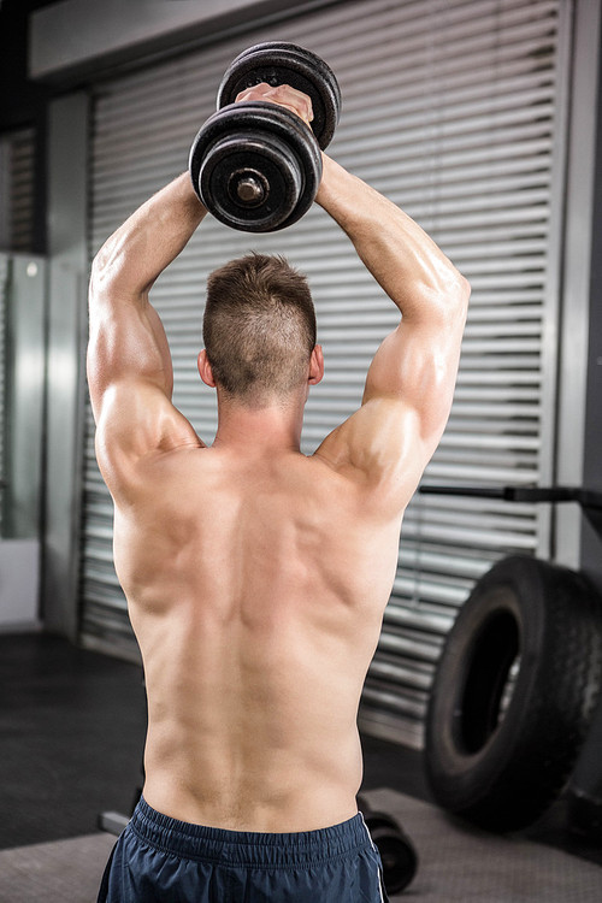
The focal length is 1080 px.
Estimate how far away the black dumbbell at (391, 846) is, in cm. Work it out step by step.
Edge pixels: (359, 795), (392, 895)
True span ≈ 25.4 cm
Span in the image = √((392 - 359)² + (895 - 795)²) = 105 px
Distance from the camera = focal length · true span / span in the image = 1080 · 25.4 / 105 = 261.3 cm
